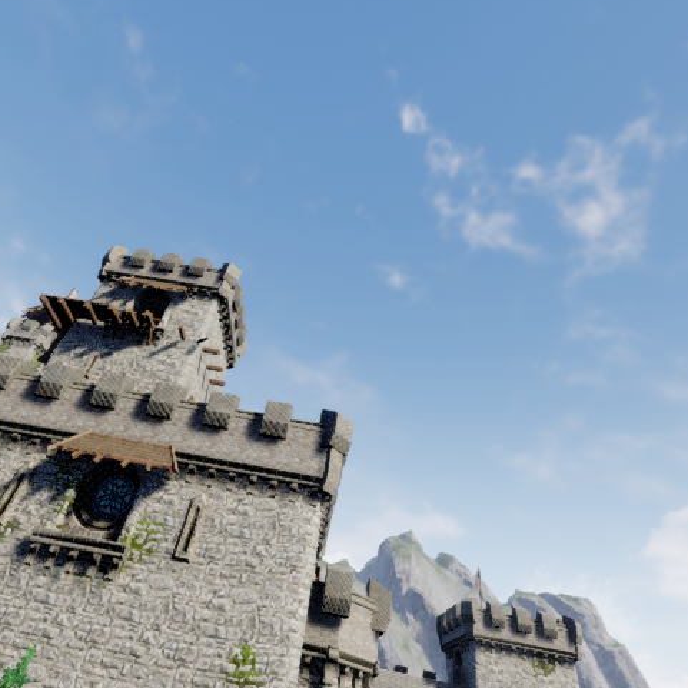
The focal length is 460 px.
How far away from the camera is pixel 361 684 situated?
24092mm

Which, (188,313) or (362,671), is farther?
(188,313)

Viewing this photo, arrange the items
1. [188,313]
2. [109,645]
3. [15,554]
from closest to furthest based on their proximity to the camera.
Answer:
[109,645] → [15,554] → [188,313]

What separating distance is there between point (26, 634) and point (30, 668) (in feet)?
3.89

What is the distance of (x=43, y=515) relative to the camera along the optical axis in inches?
814

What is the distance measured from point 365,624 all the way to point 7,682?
17209 millimetres

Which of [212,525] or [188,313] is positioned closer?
[212,525]

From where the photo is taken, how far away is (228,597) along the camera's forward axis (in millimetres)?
19757

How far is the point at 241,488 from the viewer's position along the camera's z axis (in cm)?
2241

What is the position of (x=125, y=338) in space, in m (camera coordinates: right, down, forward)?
(-16.40, -0.46, 33.33)

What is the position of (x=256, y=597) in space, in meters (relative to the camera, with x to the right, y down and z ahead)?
(-3.71, 10.38, 19.89)

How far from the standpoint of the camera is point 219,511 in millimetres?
21695

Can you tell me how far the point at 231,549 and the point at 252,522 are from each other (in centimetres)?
140

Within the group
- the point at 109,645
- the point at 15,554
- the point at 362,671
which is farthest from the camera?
the point at 362,671

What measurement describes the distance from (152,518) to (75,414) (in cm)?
699

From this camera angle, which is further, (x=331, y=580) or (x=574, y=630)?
(x=574, y=630)

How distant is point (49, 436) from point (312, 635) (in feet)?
52.3

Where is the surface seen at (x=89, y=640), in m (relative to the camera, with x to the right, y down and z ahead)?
(-9.90, 11.34, 18.35)

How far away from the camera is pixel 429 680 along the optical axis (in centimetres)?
4855

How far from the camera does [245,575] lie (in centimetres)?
2030

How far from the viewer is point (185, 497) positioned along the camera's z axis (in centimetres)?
2188

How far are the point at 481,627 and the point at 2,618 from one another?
4411cm

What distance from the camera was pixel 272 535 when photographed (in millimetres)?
21358
